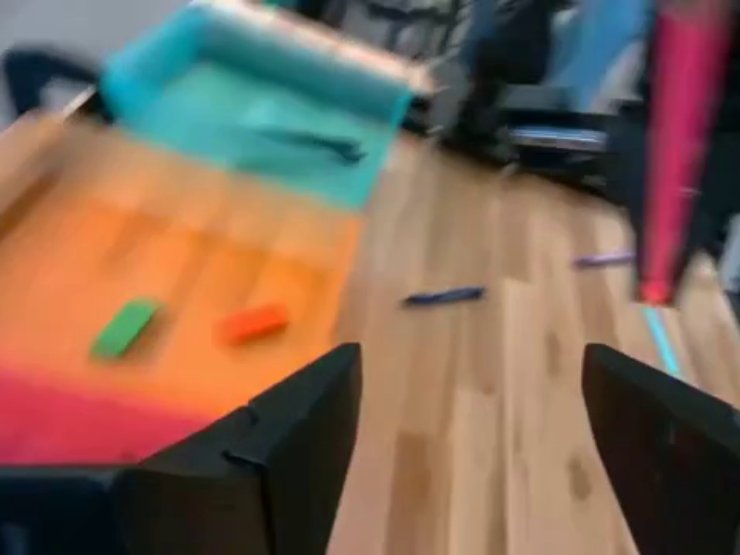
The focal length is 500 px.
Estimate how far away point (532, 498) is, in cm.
37.4
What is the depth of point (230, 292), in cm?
39.7
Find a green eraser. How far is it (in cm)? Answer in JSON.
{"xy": [127, 326], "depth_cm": 34.3}
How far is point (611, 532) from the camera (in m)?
0.379
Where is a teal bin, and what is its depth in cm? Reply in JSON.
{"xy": [215, 90], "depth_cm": 54.8}
